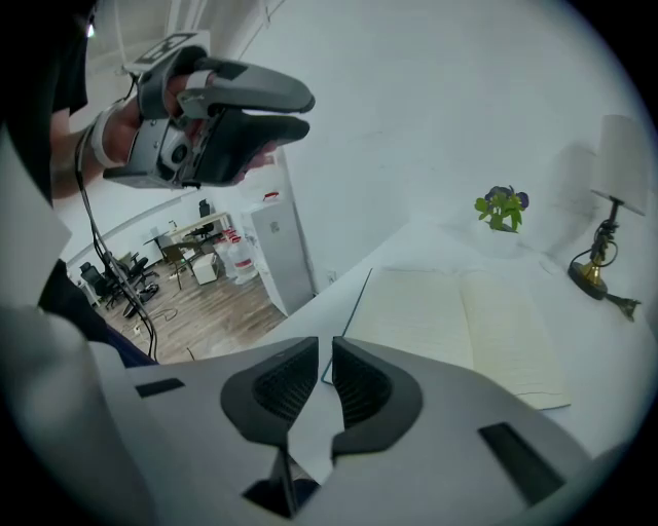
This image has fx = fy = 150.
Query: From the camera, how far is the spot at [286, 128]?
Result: about 5 in
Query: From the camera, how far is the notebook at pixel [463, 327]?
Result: about 6 in
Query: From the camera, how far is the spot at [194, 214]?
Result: about 140 in
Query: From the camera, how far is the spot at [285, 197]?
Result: about 37 in
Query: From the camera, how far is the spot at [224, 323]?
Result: about 51 in
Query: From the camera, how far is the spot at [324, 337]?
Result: about 8 in
